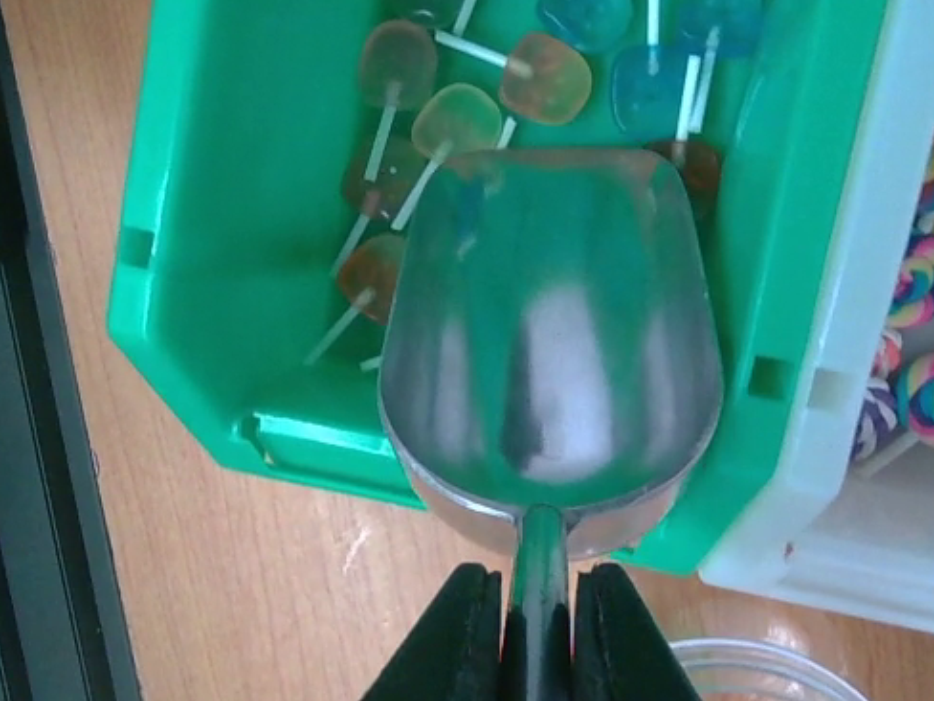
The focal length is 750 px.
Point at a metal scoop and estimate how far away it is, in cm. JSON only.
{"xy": [554, 361], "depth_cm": 11.5}
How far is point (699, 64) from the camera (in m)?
0.180
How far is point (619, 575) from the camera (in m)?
0.087
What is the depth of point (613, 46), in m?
0.189
